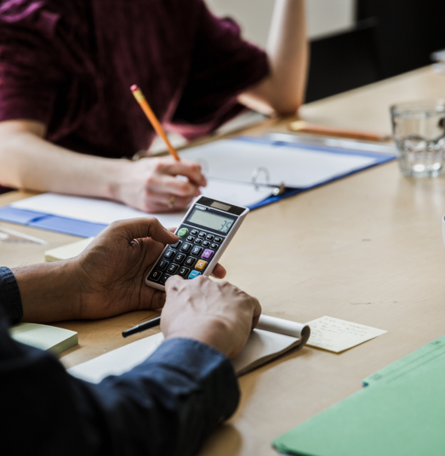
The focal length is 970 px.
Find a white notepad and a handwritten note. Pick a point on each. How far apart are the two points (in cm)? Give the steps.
White notepad: at (242, 361), depth ≈ 88.9 cm
Handwritten note: at (339, 333), depth ≈ 93.2 cm
Gap across the image ≈ 9.7 cm
Depth gap = 93.2 − 88.9 = 4.3 cm
Distance = √(gap across the image² + depth gap²) = √(9.7² + 4.3²) = 10.6 cm
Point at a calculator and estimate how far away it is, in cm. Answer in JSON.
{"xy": [198, 242], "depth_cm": 102.9}
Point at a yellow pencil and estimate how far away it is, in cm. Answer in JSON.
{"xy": [153, 119], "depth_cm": 133.4}
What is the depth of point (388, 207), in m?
1.248
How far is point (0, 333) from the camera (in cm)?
73.4
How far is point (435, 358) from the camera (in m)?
0.876
